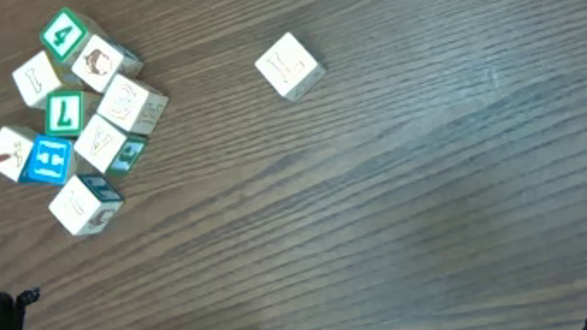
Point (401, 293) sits 35.3 centimetres from the camera.
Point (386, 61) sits 35.8 centimetres from the camera.
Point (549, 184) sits 33.0 centimetres from the camera.
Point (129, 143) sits 38.6 centimetres from the camera.
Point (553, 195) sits 32.9 centimetres from the camera.
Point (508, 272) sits 33.6 centimetres from the camera.
